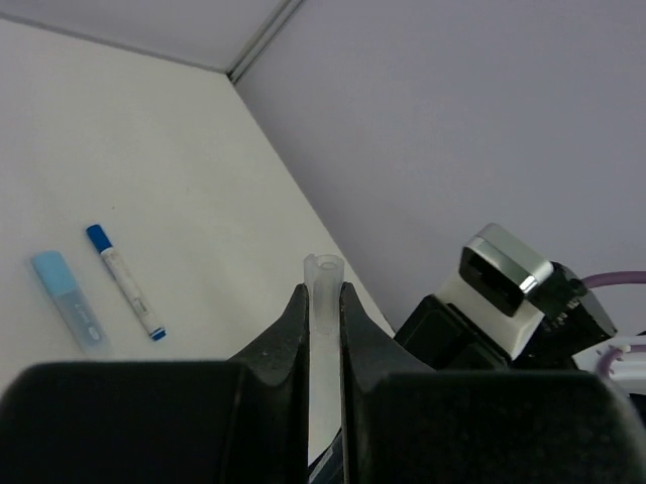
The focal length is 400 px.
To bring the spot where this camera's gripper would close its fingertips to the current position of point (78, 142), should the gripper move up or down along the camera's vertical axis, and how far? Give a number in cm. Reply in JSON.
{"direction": "up", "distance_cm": 14.4}

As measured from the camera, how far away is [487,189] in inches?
28.43

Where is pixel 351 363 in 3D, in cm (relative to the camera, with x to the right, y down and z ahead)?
(0.5, 2.4, 7.8)

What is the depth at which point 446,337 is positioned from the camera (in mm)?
234

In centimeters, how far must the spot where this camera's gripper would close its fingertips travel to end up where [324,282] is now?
0.5

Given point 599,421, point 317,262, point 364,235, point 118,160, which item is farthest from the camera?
point 364,235

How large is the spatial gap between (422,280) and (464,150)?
0.882 feet

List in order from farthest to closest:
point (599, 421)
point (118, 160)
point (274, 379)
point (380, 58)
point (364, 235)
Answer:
point (364, 235) → point (380, 58) → point (118, 160) → point (274, 379) → point (599, 421)

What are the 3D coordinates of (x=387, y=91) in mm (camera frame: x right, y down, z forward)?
(114, -299, 770)

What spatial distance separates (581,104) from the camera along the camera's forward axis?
630 millimetres

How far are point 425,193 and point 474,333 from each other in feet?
1.879

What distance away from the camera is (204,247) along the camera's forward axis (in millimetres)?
543

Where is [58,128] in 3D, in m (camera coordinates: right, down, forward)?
(-0.327, -0.140, 0.472)

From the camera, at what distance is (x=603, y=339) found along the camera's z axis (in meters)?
0.258

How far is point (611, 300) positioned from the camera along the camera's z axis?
0.674 meters

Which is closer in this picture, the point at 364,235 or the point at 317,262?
the point at 317,262

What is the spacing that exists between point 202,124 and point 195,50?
209 mm

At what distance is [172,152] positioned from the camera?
0.599 metres

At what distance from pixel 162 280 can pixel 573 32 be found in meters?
0.711

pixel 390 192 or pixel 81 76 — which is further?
pixel 390 192

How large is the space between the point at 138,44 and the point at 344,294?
0.757 metres

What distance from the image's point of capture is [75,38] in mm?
578

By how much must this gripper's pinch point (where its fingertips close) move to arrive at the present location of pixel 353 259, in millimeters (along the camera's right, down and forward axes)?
(57, 16, 726)

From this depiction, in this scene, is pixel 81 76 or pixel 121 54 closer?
pixel 81 76

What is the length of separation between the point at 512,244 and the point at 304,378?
0.507ft

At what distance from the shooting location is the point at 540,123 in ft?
2.171

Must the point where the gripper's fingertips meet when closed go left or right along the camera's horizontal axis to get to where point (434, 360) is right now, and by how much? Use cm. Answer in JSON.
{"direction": "right", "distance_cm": 6.5}
